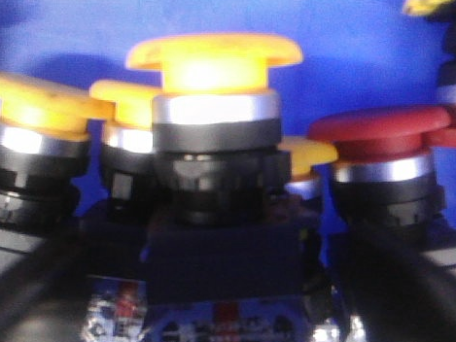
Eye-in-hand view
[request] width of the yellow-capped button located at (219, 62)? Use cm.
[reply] ~1.2 cm.
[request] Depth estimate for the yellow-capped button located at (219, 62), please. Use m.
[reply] ~0.096 m.
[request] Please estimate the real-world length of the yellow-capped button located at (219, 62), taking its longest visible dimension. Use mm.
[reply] ~36 mm.
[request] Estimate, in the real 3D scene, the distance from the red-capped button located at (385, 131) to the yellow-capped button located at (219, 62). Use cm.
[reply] ~5.2 cm.
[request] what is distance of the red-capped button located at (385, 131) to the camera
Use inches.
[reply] ~4.8 in.
